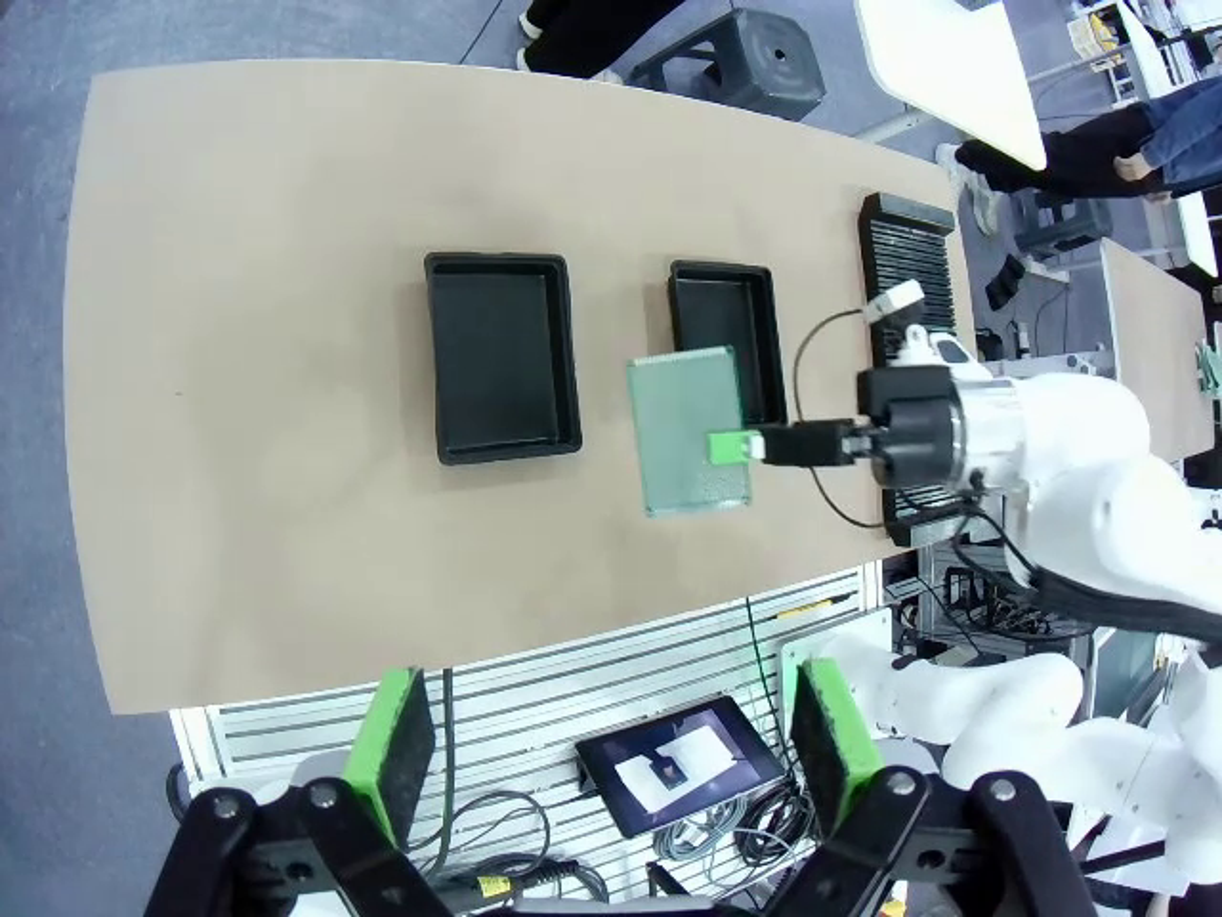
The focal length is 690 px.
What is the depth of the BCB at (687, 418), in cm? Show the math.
Real size ≈ 12.0 cm
Opposite edges: (679, 351), (699, 510)
Size in the image = √((699 − 679)² + (510 − 351)²) = 160 px
Depth = focal length × real size / size in the image = 690 × 12.0 / 160 = 51.8 cm
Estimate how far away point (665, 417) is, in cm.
51.6
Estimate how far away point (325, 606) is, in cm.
57.1
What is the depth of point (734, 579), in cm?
77.5
